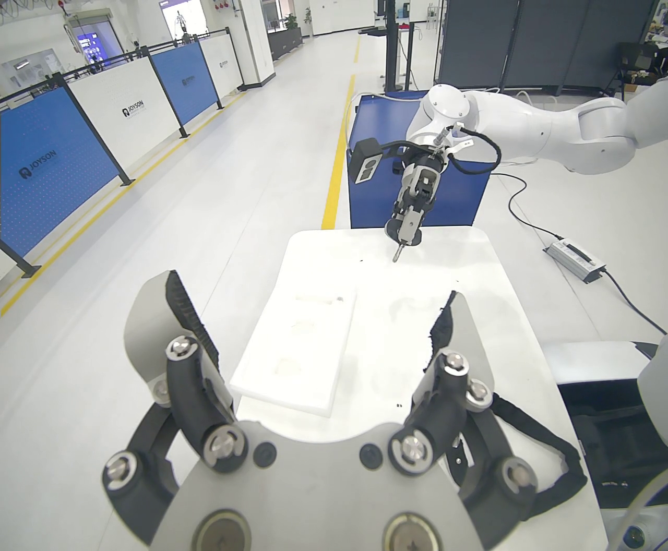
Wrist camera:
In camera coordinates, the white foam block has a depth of 505 millimetres.
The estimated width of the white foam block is 202 millimetres.
